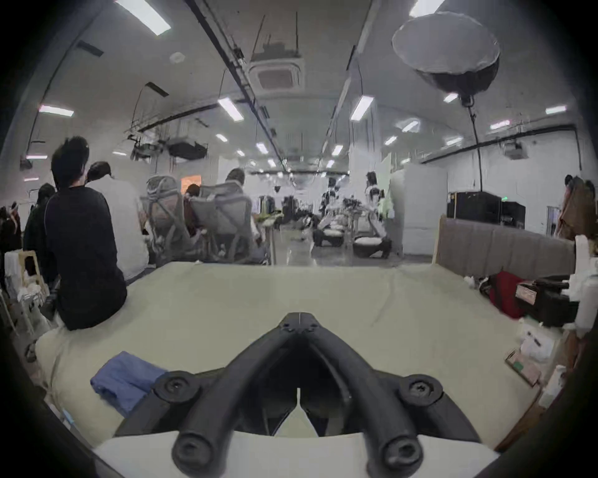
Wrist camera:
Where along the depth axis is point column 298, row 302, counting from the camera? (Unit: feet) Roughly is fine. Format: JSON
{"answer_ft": 2}
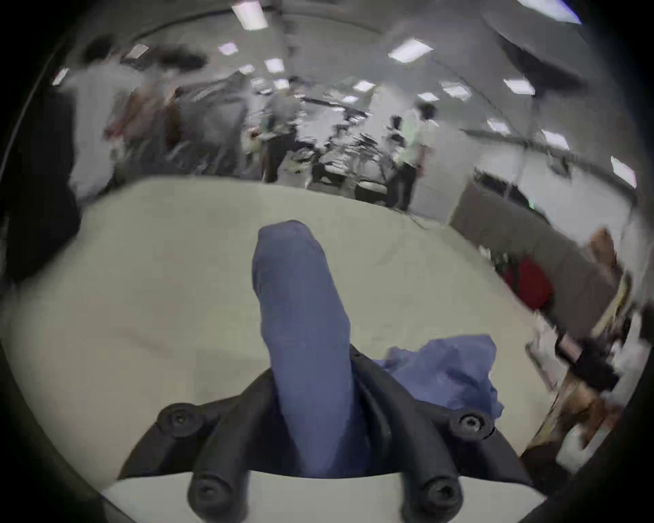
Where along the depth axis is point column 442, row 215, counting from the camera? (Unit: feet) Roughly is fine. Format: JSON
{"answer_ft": 10}
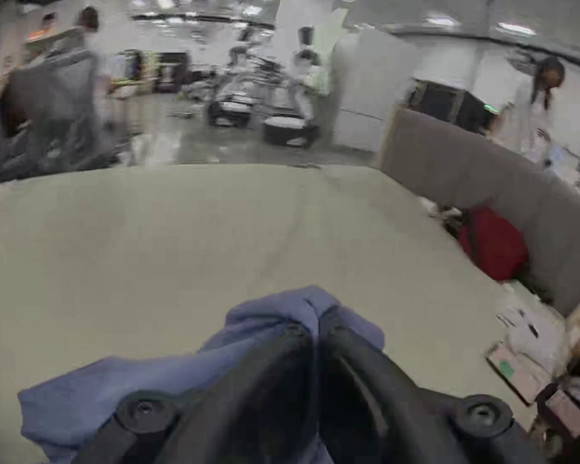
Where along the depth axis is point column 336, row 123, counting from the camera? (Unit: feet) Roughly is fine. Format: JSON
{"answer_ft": 10}
